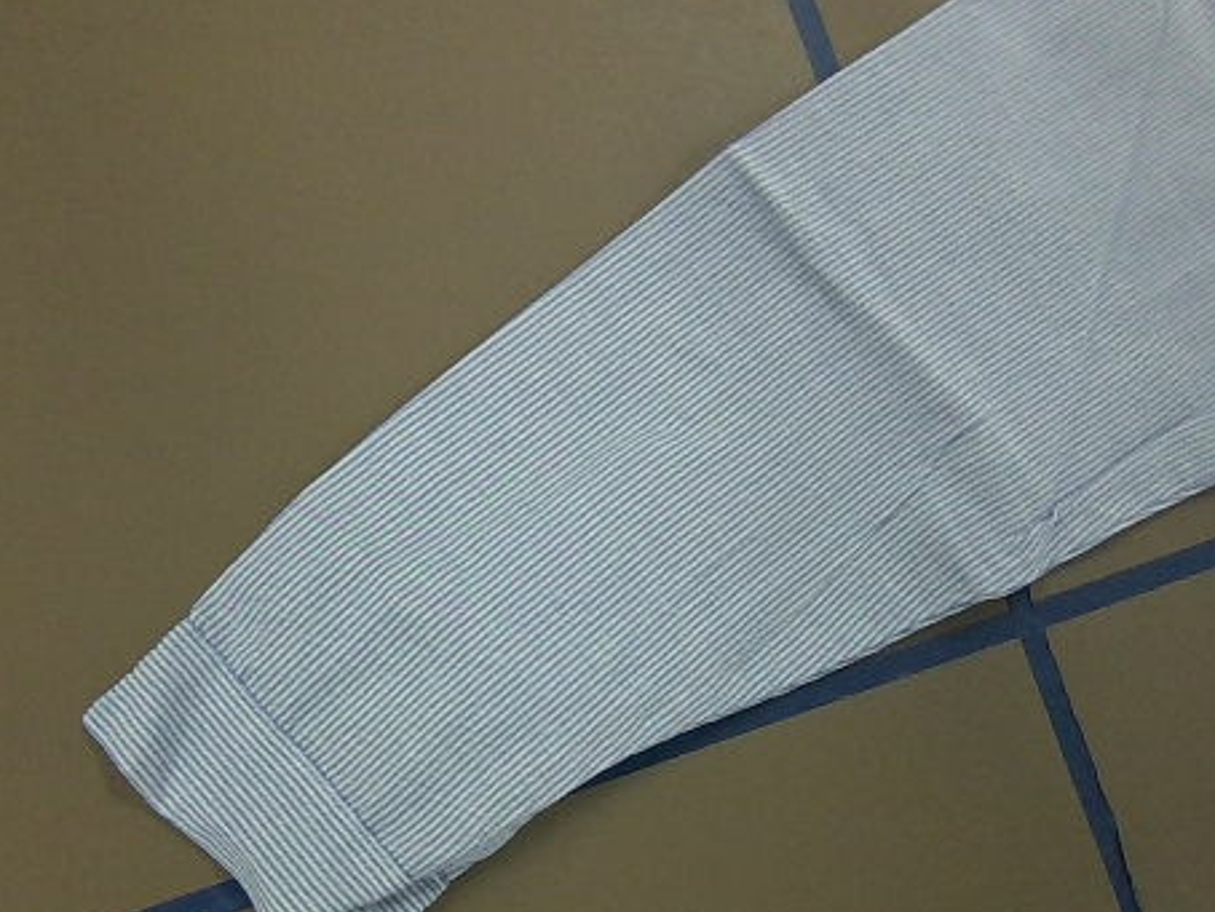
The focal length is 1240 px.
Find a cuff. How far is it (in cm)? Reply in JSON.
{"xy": [183, 728], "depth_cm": 37.8}
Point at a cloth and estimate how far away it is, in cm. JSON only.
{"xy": [1055, 266], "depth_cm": 44.7}
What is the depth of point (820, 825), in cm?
40.9
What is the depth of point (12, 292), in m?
0.39
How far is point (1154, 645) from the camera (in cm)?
43.6
